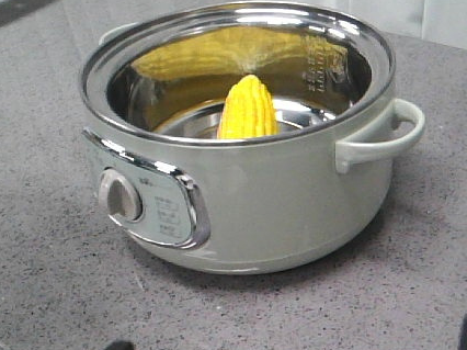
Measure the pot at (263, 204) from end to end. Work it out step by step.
Physical size ≈ 22.8 cm
Edge pixels: (92, 168), (413, 104)
Size in the image = √((413 − 92)² + (168 − 104)²) = 327 px
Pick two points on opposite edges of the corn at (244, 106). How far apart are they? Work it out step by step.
Physical size ≈ 4.1 cm
Edge pixels: (224, 108), (272, 104)
Size in the image = √((272 − 224)² + (108 − 104)²) = 48 px
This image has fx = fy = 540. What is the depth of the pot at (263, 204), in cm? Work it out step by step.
Distance = focal length × physical size ÷ size in the image = 540 × 22.8 ÷ 327 = 37.7 cm
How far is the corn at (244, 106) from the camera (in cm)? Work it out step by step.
Distance = focal length × physical size ÷ size in the image = 540 × 4.1 ÷ 48 = 46.1 cm
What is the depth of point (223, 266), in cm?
39.1
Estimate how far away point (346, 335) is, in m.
0.383
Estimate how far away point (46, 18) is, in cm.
85.8
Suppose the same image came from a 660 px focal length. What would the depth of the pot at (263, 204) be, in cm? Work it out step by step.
Distance = focal length × physical size ÷ size in the image = 660 × 22.8 ÷ 327 = 46.0 cm
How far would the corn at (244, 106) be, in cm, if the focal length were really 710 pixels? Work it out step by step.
Distance = focal length × physical size ÷ size in the image = 710 × 4.1 ÷ 48 = 60.6 cm
